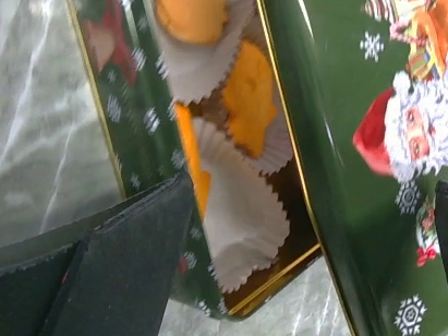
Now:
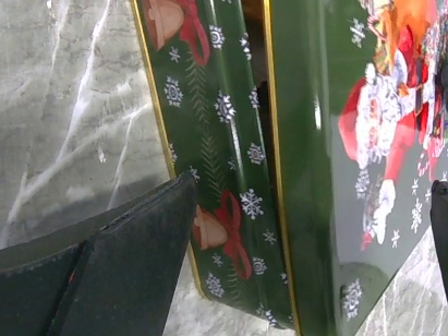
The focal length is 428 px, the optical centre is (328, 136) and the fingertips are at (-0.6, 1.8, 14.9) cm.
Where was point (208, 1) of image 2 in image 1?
[129, 30]
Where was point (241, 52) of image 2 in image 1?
[156, 74]
